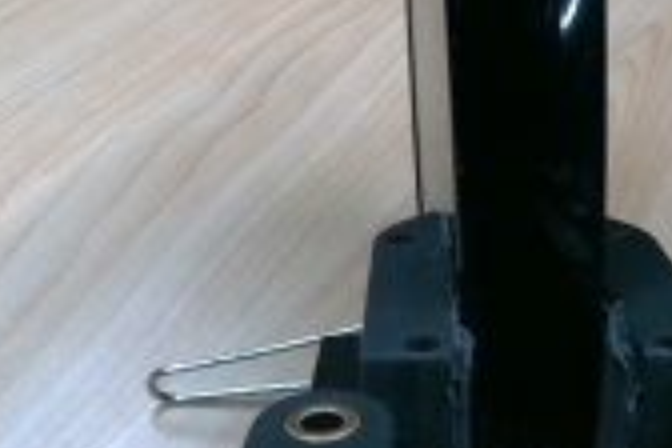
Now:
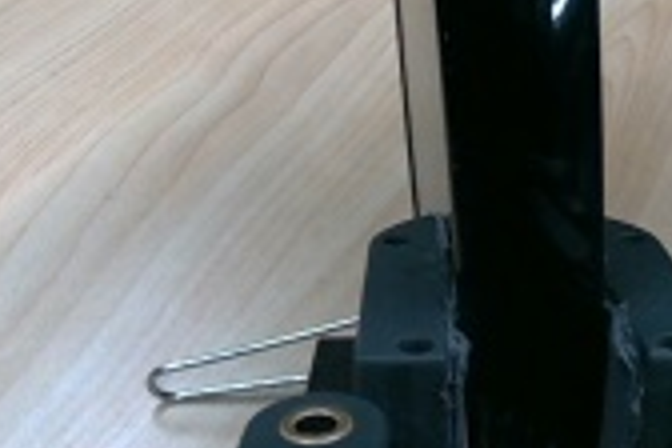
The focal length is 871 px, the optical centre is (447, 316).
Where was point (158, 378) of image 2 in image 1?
[158, 379]
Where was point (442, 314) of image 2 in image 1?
[446, 310]
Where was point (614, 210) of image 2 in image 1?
[614, 213]
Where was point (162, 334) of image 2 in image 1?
[163, 336]
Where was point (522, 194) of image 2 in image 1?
[527, 185]
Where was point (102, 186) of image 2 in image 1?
[108, 189]
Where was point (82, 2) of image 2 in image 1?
[93, 10]
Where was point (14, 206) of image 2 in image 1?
[20, 206]
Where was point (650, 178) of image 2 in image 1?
[650, 196]
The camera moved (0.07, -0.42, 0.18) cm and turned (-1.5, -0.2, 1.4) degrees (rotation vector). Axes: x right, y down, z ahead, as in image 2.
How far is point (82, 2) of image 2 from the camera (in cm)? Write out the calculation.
Same point in image 1: (93, 10)
Lens distortion: small
Without the rotation = (93, 10) rotated by (1.5, 0.2, -1.4) degrees = (85, -7)
Parallax in y = -7 − 2 = -9 px, too small to triangulate
Estimated depth ≈ 33.9 cm
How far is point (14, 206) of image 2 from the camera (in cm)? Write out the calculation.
Same point in image 1: (20, 206)
Lens distortion: small
Without the rotation = (20, 206) rotated by (1.5, 0.2, -1.4) degrees = (19, 193)
Parallax in y = 193 − 206 = -13 px
Pixels from centre = 193 − 316 = -123 px
Depth = (focal length × move down − pixels from centre × move ahead) ÷ parallax = (871 × (-0.42) − (-123) × 0.18) ÷ (-13) = (-365.82 − (-22.14)) ÷ (-13) = -343.68 ÷ (-13) = 26.4 cm
